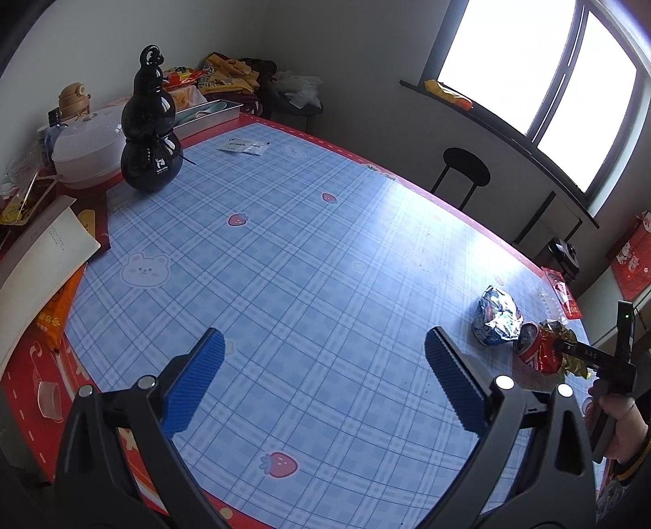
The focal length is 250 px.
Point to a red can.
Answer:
(537, 350)

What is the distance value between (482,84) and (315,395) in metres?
1.51

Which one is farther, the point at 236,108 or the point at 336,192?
the point at 236,108

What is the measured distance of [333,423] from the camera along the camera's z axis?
19.1cm

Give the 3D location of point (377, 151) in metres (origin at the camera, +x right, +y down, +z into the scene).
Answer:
(0.271, -0.578, 1.217)

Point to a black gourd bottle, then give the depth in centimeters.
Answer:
(149, 134), 24.6 centimeters

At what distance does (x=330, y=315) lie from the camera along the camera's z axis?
0.881 feet

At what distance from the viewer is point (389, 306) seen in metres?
0.30

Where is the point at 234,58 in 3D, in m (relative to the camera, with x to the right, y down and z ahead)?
(-0.440, -0.981, 0.855)

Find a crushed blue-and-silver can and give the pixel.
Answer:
(497, 316)

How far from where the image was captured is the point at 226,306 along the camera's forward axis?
24.1cm

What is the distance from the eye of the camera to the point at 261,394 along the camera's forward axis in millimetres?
193

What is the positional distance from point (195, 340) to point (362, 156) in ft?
4.17

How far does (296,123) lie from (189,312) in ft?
3.95

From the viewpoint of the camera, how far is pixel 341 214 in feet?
1.29

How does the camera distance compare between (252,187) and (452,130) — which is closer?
(252,187)

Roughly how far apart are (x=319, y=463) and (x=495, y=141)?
1414 millimetres

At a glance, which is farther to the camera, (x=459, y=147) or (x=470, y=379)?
(x=459, y=147)

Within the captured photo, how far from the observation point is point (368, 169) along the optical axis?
1.764 ft

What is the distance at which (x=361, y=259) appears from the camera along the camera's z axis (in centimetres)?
33.8
